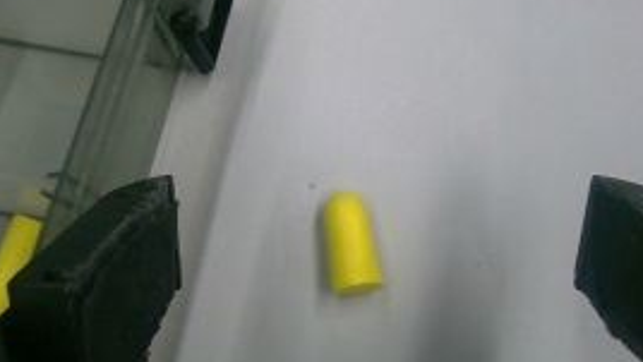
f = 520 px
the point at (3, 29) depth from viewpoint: 5.7 in
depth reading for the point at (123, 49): 4.3 in
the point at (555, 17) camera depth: 6.1 in
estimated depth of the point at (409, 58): 5.9 in
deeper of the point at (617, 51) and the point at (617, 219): the point at (617, 51)
